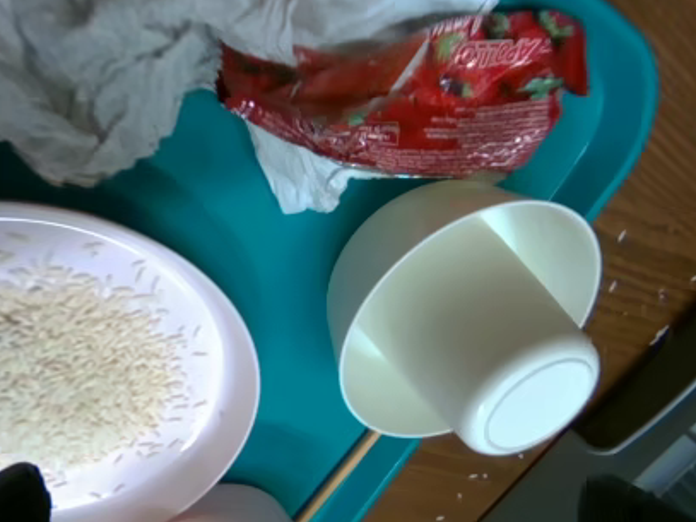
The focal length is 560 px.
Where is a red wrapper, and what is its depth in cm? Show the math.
Pixel: (433, 106)
Edges: (398, 41), (414, 174)
Size in the image = sqrt((414 - 398)**2 + (174 - 41)**2) = 134 px
Real size ~ 4.4 cm
Depth = focal length * real size / size in the image = 560 * 4.4 / 134 = 18.4 cm
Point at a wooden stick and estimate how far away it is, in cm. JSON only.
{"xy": [359, 449], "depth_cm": 32.1}
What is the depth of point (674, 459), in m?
0.345
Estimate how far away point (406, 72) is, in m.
0.170
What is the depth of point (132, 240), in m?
0.184
